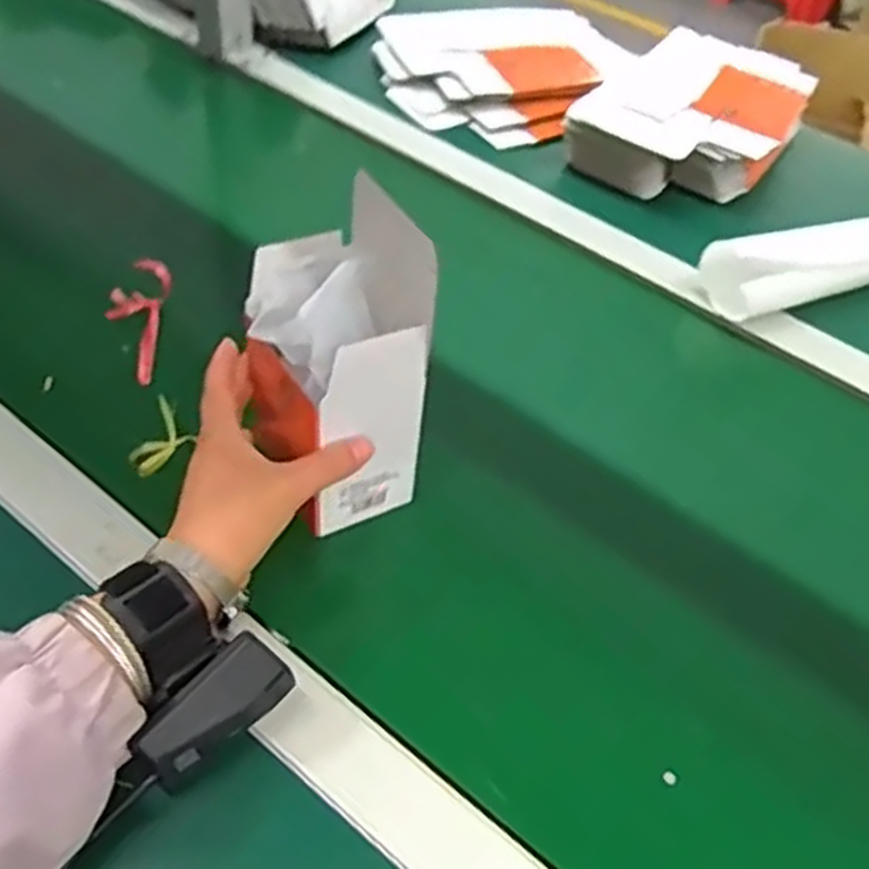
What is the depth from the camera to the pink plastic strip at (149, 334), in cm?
60.7
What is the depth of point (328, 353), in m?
0.44
